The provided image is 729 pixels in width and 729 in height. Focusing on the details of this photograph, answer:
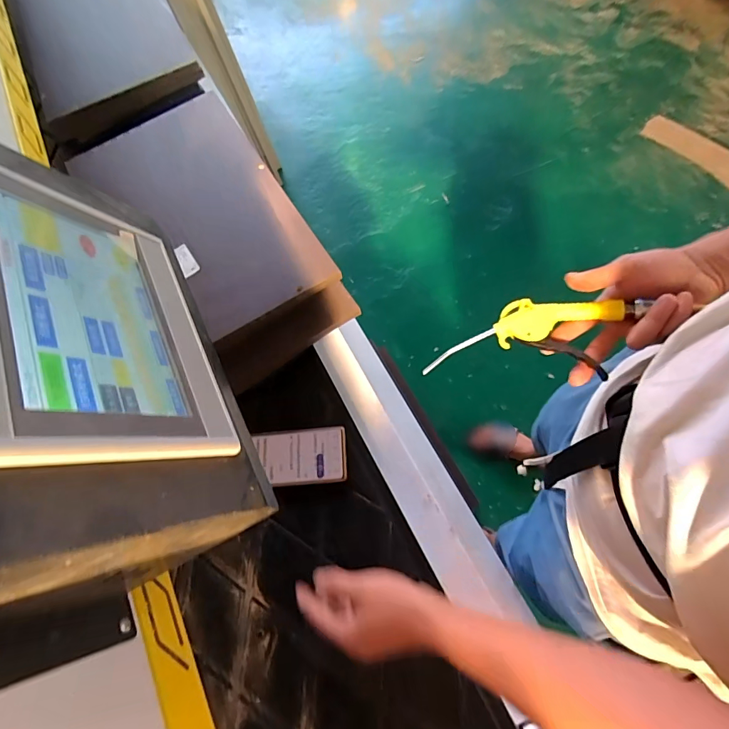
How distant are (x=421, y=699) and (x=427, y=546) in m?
0.18

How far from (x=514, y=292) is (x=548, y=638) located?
142.5cm

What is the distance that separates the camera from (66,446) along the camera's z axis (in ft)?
0.61

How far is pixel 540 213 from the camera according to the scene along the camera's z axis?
1.77m

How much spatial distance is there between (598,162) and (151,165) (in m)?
1.83

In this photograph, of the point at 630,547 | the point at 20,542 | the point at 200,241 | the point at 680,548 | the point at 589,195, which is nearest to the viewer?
the point at 20,542

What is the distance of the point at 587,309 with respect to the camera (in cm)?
45.7

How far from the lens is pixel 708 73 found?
197.6cm

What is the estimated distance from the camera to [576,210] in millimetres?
1738

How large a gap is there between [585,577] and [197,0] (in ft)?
5.47

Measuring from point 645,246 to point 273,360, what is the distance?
1.71 m

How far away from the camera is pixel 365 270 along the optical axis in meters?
1.72

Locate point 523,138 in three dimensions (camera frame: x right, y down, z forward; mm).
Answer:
(733, -1043, 1917)

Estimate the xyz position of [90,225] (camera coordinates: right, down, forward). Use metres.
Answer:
(-0.192, -0.097, 0.290)

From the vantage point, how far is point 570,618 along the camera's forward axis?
21.23 inches

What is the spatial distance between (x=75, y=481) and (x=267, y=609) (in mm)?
432

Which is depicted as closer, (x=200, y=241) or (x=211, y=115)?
(x=200, y=241)

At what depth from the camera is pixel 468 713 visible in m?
0.50

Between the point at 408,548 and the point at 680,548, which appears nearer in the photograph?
the point at 680,548

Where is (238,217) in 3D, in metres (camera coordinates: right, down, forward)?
(-0.213, -0.250, 0.703)

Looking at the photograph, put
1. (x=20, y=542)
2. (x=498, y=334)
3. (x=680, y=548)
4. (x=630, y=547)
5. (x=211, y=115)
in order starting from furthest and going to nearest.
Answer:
(x=211, y=115), (x=498, y=334), (x=630, y=547), (x=680, y=548), (x=20, y=542)

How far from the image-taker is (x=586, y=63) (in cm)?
208.1

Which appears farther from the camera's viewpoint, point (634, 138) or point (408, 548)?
point (634, 138)
